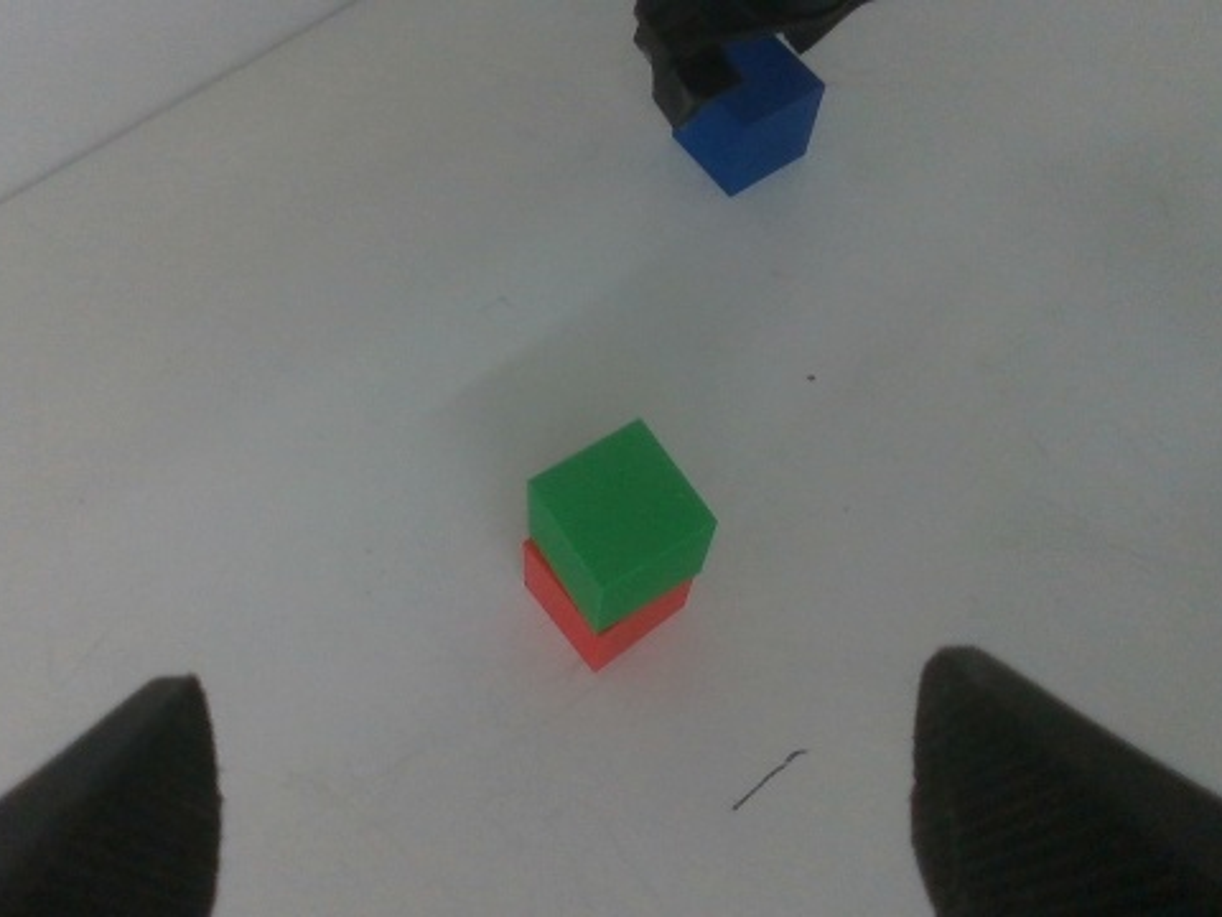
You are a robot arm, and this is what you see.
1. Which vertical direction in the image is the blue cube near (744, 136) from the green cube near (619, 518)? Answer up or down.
up
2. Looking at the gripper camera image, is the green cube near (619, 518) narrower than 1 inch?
nope
